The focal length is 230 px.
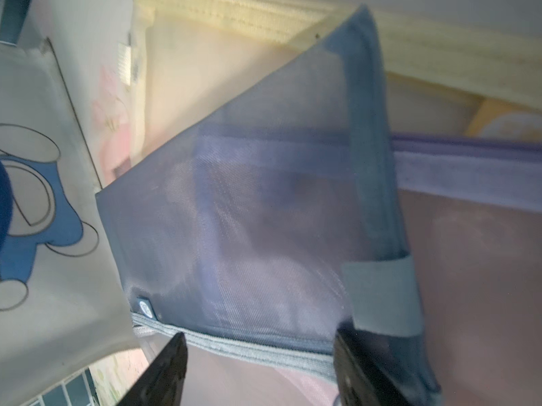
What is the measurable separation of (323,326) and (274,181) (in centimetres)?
6.1

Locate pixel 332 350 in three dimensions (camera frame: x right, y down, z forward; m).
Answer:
(0.026, 0.059, 0.098)

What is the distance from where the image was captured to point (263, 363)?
0.120 m

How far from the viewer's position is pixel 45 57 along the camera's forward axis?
0.222 metres

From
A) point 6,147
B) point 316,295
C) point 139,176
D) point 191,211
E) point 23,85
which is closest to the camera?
point 316,295

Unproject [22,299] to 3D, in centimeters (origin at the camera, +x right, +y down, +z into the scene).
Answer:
(-20.0, 7.2, 16.7)

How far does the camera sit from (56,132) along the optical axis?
0.219 m

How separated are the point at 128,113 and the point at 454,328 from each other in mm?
211

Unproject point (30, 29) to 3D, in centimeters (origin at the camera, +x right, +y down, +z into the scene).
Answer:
(-27.4, -18.4, 24.5)

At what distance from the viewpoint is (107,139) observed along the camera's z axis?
0.628 feet

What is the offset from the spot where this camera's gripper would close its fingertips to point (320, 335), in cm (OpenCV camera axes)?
(2.8, 0.0, 0.6)

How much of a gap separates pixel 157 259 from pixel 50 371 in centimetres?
13.7

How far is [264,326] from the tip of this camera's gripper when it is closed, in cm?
2.3

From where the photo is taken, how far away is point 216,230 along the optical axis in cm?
11.9

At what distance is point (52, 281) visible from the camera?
18.4 centimetres

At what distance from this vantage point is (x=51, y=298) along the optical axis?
18.1 cm

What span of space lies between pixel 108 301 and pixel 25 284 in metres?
0.066

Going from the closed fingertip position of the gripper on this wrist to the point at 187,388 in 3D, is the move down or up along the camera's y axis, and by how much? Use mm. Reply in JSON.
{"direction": "down", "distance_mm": 109}

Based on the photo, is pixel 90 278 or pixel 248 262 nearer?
pixel 248 262

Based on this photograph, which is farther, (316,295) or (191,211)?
(191,211)

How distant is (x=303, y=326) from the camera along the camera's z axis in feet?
0.337

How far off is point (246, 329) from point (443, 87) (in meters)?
0.124

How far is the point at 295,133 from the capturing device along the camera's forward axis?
87mm

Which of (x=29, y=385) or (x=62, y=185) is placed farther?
(x=62, y=185)

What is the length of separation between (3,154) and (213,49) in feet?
0.719

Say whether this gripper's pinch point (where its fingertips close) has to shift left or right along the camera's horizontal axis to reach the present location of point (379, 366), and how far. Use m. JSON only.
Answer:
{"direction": "right", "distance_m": 0.046}

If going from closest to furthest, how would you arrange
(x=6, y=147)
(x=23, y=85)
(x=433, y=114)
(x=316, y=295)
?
(x=433, y=114) < (x=316, y=295) < (x=6, y=147) < (x=23, y=85)
